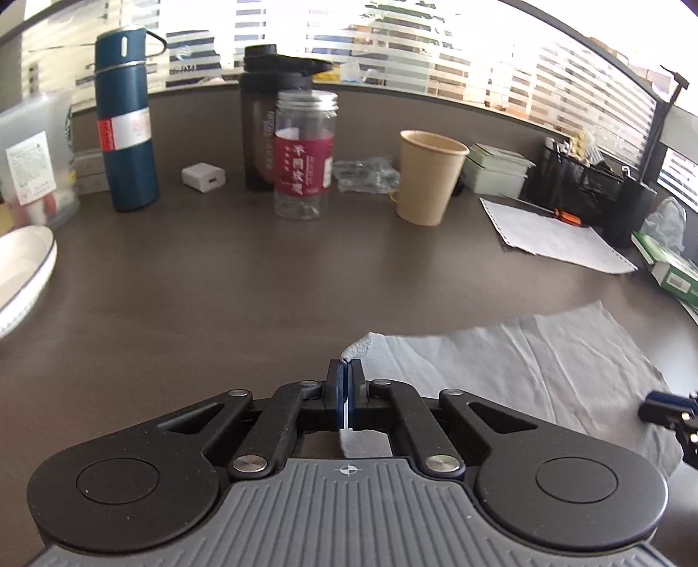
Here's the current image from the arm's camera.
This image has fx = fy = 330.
> Is a red label visible?
yes
> Depth to the paper cup, please. Answer "skip" if you can't see it.
322 millimeters
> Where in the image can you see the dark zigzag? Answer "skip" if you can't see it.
skip
> Locate a blue flask with one point. Answer "skip" if you can't see it.
(124, 126)
